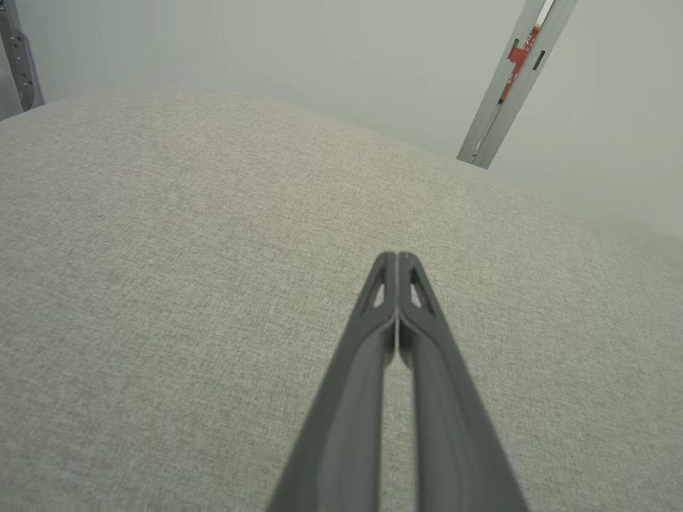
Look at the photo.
Give the depth of the surface at (246, 336) relative to the camera. Give it in m. Use a full sentence.

The camera is separated from the surface at (246, 336) by 0.190 m.

Find the depth of the surface at (218, 377). Give it in m. Use a full sentence.

The surface at (218, 377) sits 0.174 m from the camera.

If you measured from the camera, would the surface at (118, 328) or the surface at (600, 26) be closer? Use a full sentence.

Comparing the surface at (118, 328) with the surface at (600, 26), the nearer to the camera is the surface at (118, 328).

Tell me the distance from the viewpoint to the surface at (578, 380). Give it in m. Use a full sentence.

The surface at (578, 380) appears at a camera distance of 0.203 m.

dist the surface at (218, 377) to the surface at (441, 89) (m)? Use a full sentence.

From the surface at (218, 377) to the surface at (441, 89) it is 0.681 m.

